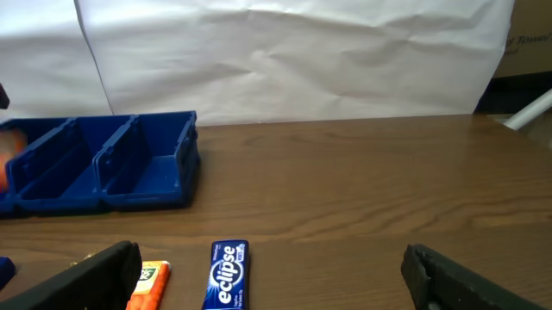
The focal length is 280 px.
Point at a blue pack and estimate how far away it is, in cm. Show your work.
Position in the image: (228, 272)
Opposite edges: (209, 274), (248, 275)
Span in the image = √((248 − 209)² + (275 − 274)²) = 39 px
True span ≈ 3.6 cm
Distance from the camera = focal length × true span ÷ span in the image = 280 × 3.6 ÷ 39 = 25.8 cm
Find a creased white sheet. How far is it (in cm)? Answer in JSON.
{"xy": [50, 82], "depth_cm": 54.3}
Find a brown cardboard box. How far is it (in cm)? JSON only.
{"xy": [528, 54], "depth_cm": 67.9}
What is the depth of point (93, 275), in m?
0.072
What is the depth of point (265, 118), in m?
0.623
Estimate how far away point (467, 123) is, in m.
0.613
